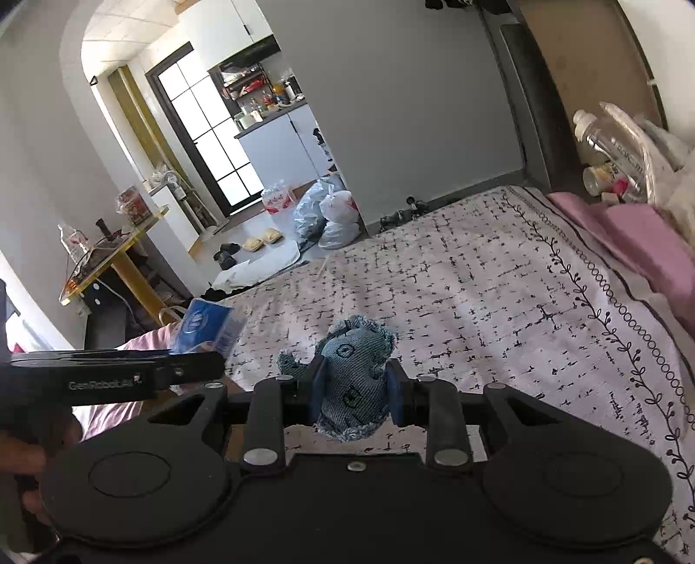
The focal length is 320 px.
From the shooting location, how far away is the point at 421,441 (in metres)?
0.293

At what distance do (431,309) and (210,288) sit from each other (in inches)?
71.51

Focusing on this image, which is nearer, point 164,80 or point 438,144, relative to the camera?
point 438,144

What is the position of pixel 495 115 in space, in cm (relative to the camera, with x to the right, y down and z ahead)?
(67.7, -83.4, 131.6)

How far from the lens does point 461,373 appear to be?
346 millimetres

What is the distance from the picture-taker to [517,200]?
21.30 inches

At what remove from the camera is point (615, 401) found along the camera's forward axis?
218 millimetres

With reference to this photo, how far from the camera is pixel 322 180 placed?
1.781 metres

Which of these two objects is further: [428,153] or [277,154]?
[277,154]

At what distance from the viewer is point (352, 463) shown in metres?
0.057

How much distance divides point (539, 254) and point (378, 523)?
1.499ft

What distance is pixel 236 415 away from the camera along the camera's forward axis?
85 millimetres

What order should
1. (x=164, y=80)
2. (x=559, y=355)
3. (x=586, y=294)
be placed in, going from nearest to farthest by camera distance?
(x=559, y=355), (x=586, y=294), (x=164, y=80)

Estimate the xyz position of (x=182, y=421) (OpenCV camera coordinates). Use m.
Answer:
(-0.047, 0.036, 0.074)

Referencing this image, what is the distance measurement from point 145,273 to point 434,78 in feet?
5.722

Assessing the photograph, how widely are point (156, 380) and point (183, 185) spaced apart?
3.369 m

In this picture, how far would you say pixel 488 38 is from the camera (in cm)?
107.9

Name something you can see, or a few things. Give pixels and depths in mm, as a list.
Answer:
- frayed denim stuffed toy [354, 377]: 133 mm
